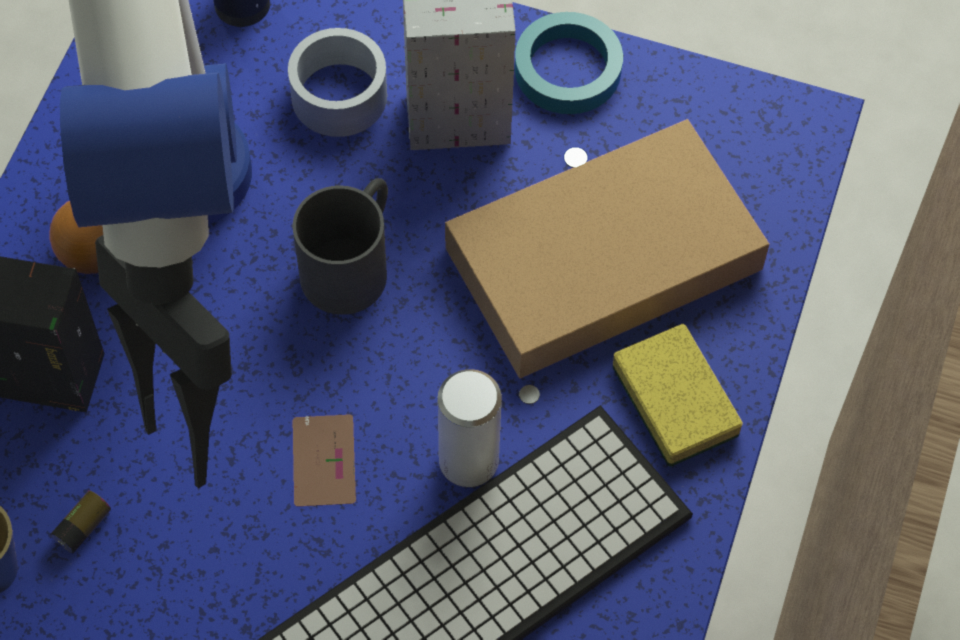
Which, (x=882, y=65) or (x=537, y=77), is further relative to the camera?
(x=882, y=65)

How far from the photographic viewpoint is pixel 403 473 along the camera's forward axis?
5.929 feet

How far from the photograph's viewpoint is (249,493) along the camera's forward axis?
179.7 cm

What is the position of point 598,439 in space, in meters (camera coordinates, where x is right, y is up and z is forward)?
(0.105, -0.106, 1.809)

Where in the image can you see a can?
(469, 427)

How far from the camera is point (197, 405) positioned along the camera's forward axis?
141.6cm

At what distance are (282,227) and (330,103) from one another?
0.413 feet

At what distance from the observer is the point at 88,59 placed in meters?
1.304

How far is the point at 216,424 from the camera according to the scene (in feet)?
5.996

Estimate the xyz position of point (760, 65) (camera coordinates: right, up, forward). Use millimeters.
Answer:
(403, 365, 2938)

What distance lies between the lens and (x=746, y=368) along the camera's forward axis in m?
1.859

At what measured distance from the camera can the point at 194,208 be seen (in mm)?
1297

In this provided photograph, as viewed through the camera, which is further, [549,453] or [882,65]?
[882,65]

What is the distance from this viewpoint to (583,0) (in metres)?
2.989

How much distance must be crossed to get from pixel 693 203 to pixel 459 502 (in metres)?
0.357

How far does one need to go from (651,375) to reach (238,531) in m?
0.390

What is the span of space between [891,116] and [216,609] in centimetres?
150.6

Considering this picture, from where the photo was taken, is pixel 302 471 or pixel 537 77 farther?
pixel 537 77
